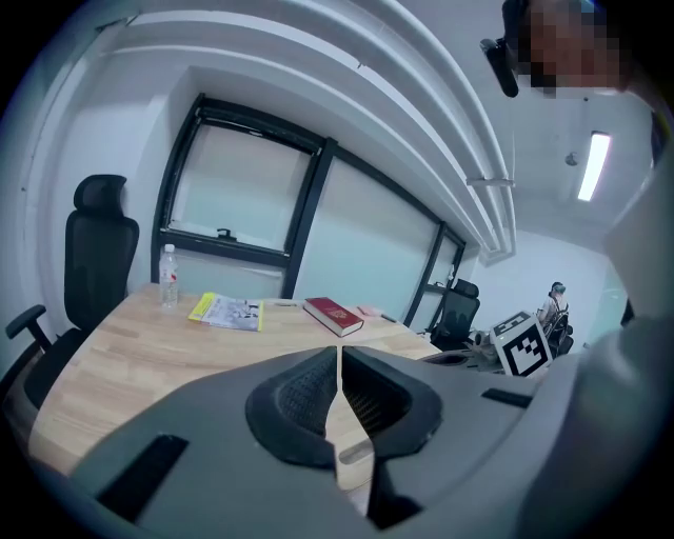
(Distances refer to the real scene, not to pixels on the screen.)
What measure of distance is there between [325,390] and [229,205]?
113.9 centimetres

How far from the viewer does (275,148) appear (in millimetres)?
864

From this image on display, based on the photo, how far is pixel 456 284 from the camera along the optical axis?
67.70 inches

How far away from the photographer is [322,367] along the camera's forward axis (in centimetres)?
8.8

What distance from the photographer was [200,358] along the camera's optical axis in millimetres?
313

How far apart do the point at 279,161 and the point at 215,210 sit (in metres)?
0.525

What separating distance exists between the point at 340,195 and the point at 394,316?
160.4 cm

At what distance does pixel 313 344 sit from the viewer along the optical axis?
1.820 ft

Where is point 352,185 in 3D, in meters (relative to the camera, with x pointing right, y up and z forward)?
(0.120, 0.680, 1.215)

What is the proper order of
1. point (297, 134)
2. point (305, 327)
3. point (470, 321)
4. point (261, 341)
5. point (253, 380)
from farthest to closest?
point (470, 321)
point (297, 134)
point (305, 327)
point (261, 341)
point (253, 380)

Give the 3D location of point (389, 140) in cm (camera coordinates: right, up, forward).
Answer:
(34.5, 86.0, 86.8)

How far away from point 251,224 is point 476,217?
2564 millimetres

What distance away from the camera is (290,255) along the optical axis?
1.075 m

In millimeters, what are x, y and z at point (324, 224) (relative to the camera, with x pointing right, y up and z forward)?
(-99, 340, 1204)

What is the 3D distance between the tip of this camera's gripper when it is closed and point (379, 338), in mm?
708

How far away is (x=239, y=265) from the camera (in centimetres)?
99.0

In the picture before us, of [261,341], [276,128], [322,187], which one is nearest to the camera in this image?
[261,341]

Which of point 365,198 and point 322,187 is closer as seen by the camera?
point 322,187

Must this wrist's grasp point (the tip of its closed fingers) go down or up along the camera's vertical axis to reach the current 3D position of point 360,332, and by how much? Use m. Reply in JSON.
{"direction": "down", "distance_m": 0.259}

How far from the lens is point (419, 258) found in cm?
188.8

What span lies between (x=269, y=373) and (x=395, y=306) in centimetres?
203.8

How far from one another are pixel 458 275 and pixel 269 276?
9.561 feet

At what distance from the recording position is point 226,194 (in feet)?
2.731

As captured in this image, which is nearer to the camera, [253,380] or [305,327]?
[253,380]

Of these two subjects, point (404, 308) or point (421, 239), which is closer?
point (421, 239)

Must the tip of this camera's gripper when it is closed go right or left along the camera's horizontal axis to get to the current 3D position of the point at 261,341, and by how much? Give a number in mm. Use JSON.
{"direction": "left", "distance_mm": 264}

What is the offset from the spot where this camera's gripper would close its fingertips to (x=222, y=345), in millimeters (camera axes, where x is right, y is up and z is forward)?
(-355, -181, 281)
